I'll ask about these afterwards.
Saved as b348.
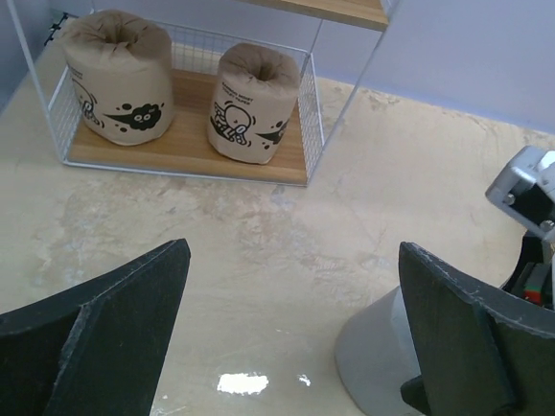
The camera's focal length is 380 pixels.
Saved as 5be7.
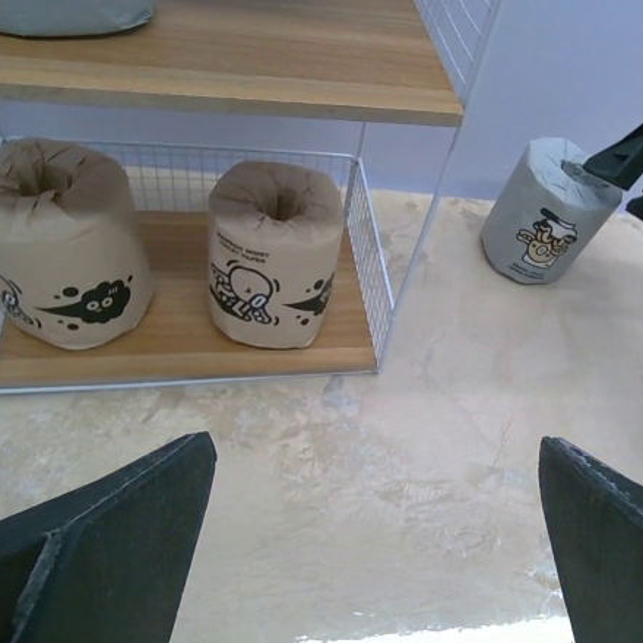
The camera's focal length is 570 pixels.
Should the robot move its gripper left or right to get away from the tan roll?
Right
